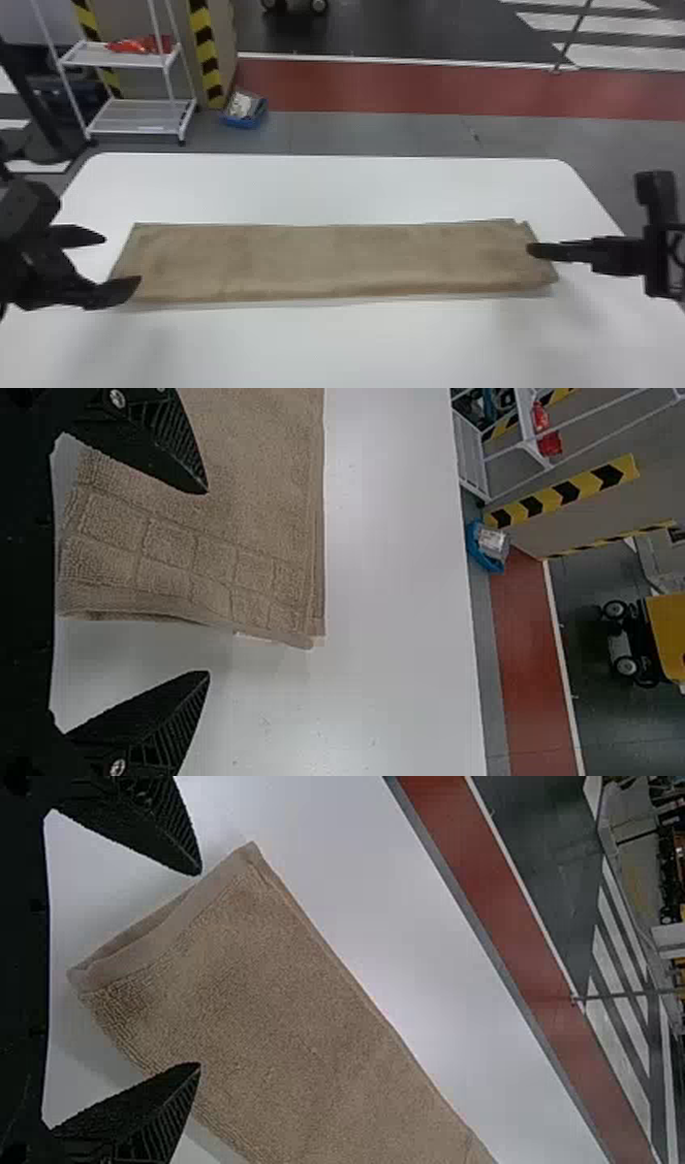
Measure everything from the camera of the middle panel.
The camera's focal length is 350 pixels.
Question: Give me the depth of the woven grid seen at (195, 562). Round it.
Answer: 22 centimetres.

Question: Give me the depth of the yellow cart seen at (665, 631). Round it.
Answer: 292 centimetres.

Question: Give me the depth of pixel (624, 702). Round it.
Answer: 308 centimetres.

